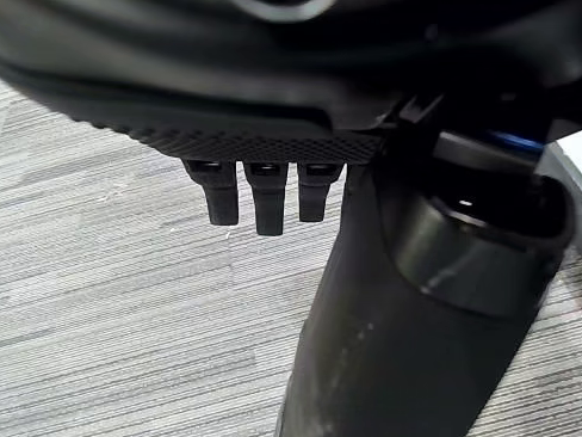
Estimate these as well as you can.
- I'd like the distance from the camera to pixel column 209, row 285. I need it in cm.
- It's roughly 52.1 centimetres from the lens.
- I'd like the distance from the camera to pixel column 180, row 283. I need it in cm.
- The camera is 53.1 centimetres from pixel column 180, row 283.
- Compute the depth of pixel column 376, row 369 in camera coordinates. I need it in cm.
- It's about 5.9 centimetres away.
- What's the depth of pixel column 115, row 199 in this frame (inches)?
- That's 25.2 inches.
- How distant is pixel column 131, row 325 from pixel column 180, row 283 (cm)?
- Looks like 8.3 centimetres.
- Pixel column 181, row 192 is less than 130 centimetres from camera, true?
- Yes.
